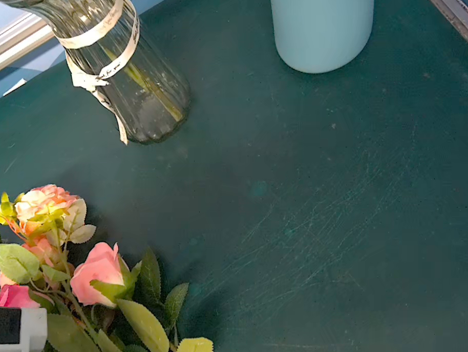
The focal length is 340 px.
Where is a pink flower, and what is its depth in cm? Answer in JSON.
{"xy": [102, 268], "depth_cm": 35.3}
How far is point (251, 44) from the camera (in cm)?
43.1
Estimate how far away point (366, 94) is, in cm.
35.9
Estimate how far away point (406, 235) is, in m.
0.305
